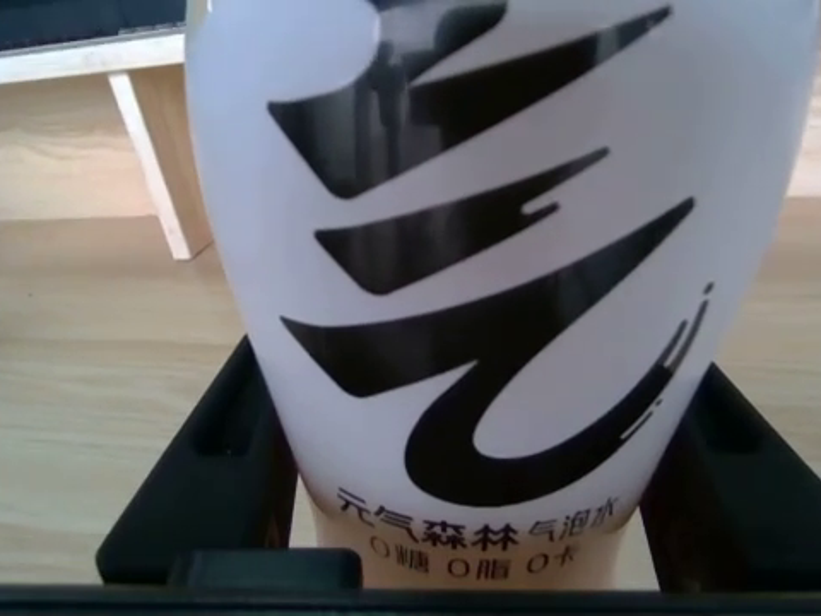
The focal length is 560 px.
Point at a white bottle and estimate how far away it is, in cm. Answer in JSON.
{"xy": [496, 165], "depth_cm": 5.1}
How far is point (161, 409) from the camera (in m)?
0.312
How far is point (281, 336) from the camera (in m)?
0.069
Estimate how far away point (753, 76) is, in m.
0.052
